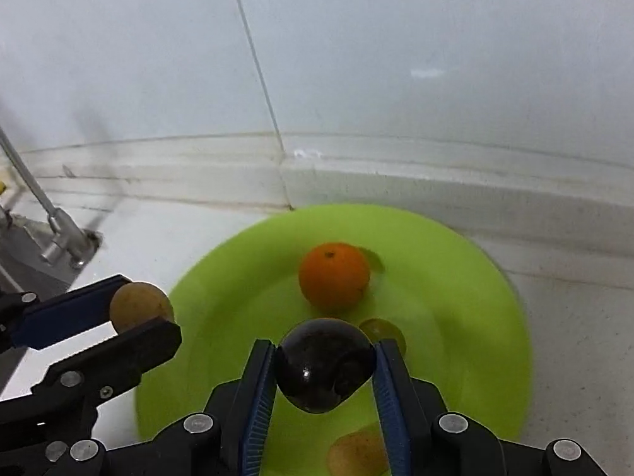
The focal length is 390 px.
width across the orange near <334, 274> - 4.1 centimeters.
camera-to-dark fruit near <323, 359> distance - 10.8 centimeters.
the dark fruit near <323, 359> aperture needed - 3.0 centimeters.
